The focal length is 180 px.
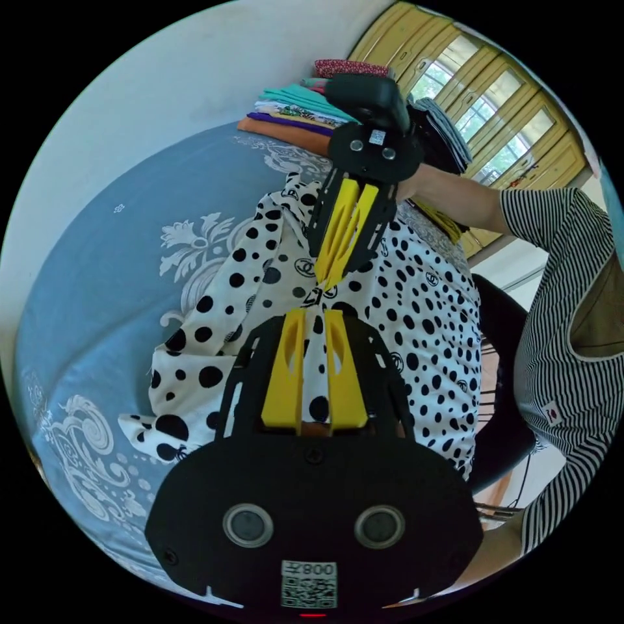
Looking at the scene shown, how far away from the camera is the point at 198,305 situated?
205 mm

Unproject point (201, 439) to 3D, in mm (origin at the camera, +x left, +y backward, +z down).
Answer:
(115, -139, 123)

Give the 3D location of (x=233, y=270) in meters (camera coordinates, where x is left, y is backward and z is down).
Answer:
(0.115, -0.236, -0.067)

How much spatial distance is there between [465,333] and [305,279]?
43.6 cm

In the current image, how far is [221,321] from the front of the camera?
0.700 feet

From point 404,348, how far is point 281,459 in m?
0.311

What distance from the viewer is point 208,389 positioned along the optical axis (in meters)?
0.167

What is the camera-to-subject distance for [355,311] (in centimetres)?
28.9

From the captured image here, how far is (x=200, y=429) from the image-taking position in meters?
0.141

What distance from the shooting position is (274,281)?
0.860ft

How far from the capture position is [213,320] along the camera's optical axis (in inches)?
8.22

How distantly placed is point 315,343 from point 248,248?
0.173m

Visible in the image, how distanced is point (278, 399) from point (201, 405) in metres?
0.144

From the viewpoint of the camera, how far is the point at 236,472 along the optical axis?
4.1cm

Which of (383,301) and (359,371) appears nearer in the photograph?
(359,371)

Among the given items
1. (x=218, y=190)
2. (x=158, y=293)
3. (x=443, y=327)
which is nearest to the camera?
(x=158, y=293)

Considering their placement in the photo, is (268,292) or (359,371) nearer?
(359,371)

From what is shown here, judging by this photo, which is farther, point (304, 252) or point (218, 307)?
point (304, 252)

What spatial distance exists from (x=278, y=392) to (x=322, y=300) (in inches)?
8.18

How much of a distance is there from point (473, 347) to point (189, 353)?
61.6 cm

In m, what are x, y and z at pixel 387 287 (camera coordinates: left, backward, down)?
(-0.141, -0.336, -0.059)

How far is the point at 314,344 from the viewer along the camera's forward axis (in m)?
0.244

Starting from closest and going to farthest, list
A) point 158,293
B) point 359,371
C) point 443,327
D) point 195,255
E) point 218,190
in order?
point 359,371 → point 158,293 → point 195,255 → point 218,190 → point 443,327
